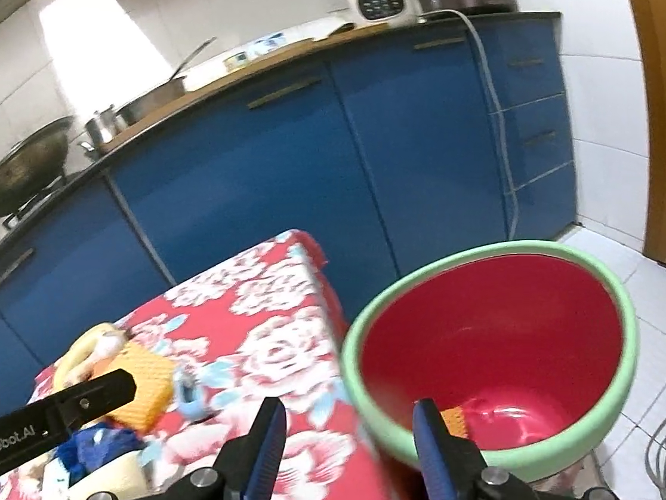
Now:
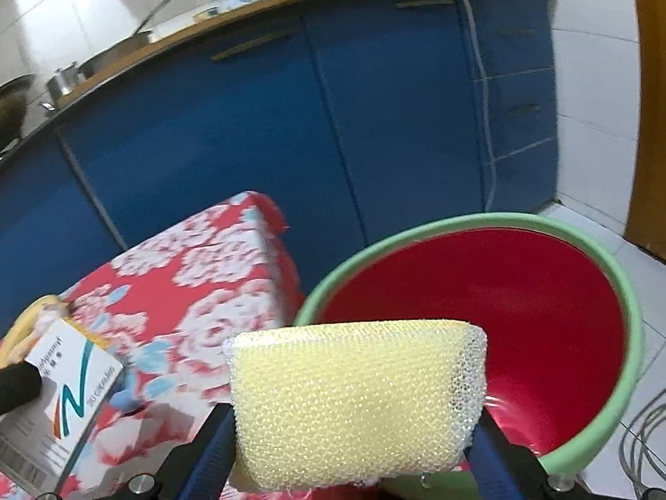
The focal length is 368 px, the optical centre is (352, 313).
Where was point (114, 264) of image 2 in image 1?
[168, 296]
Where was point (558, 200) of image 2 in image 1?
[579, 222]
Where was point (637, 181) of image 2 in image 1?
[651, 198]
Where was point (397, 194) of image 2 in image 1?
[425, 227]
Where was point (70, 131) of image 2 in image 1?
[117, 173]
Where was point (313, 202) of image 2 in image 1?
[347, 237]
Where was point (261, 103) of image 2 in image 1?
[296, 146]
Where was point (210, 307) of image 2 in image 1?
[269, 332]
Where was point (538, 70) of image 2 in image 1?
[550, 97]
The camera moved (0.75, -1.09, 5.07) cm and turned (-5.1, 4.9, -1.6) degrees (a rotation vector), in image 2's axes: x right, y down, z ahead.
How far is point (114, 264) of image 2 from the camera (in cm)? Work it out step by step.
Same point in image 1: (168, 296)
Lens distortion: too large to triangulate
Estimated depth ≈ 42.8 cm
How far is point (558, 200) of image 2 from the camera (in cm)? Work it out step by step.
Same point in image 1: (579, 222)
Lens distortion: too large to triangulate
Estimated depth ≈ 112.8 cm
